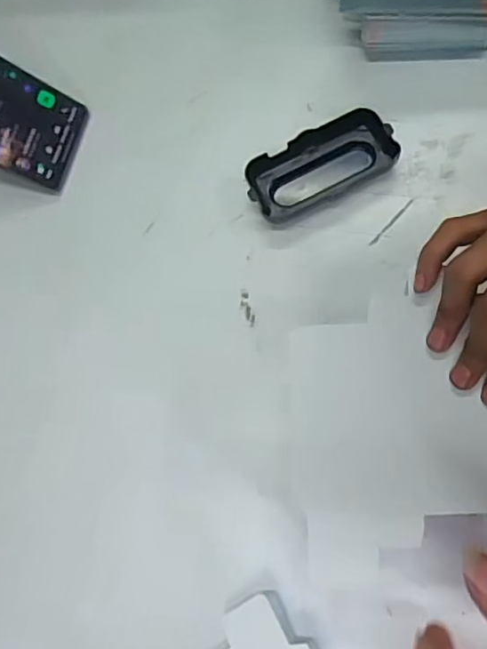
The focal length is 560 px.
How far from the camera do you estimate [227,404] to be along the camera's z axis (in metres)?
0.396

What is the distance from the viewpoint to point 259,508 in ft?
1.240

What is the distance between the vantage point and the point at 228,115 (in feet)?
1.483

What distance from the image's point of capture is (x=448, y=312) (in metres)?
0.281

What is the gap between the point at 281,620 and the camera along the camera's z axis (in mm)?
347

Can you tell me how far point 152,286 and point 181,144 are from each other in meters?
0.119

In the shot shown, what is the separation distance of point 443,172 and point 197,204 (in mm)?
190

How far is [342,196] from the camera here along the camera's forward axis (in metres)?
0.408

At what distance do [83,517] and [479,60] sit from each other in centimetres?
44.4

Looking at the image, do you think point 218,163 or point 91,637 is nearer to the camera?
point 91,637

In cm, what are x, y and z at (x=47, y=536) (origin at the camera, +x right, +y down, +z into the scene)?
(-12.1, 13.4, 39.8)

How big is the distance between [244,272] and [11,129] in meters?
0.197

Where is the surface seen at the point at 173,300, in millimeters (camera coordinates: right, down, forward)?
(-47, -19, 420)

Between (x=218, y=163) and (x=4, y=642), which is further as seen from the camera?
(x=218, y=163)

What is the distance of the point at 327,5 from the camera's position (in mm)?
453

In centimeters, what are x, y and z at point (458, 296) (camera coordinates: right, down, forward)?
(11.1, -1.5, 27.3)

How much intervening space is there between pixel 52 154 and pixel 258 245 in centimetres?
17.2

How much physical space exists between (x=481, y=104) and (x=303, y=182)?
0.157 metres

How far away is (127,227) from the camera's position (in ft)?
1.444

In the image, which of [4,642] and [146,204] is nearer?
[4,642]

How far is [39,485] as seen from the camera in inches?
15.98
